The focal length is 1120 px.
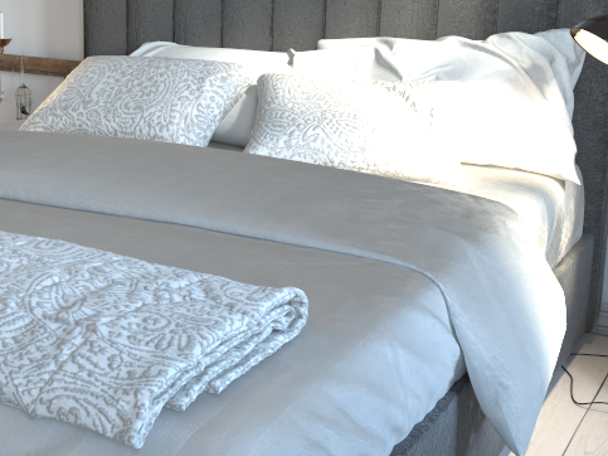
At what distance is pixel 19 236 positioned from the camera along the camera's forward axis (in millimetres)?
1666

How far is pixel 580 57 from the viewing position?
2859 mm

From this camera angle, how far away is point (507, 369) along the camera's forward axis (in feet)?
6.07

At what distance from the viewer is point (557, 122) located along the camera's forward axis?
2719 mm

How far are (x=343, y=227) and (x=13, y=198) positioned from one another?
2.19 ft

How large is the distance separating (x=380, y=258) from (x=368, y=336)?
0.31 meters

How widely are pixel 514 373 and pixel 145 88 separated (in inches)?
50.8

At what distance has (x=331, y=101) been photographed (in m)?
2.62

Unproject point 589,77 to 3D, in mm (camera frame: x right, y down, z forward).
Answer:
(748, -394, 2902)

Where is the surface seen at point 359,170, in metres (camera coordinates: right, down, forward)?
(0.13, -0.13, 2.53)

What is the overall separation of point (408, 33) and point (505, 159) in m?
0.58

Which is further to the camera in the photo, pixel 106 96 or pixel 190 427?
pixel 106 96

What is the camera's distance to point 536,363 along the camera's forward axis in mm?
1952

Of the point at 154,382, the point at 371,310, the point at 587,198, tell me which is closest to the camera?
the point at 154,382

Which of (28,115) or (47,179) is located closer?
(47,179)

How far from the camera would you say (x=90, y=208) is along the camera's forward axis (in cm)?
208

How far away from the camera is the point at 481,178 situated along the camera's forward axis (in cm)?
261

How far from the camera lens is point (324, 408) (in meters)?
1.39

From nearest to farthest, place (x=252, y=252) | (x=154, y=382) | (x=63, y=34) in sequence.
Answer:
1. (x=154, y=382)
2. (x=252, y=252)
3. (x=63, y=34)

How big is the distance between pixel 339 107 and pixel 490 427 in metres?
0.83

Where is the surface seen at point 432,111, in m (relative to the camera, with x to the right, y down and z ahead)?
(0.30, -0.27, 2.61)

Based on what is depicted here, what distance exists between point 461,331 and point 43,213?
0.77 metres

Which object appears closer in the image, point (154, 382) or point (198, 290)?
point (154, 382)
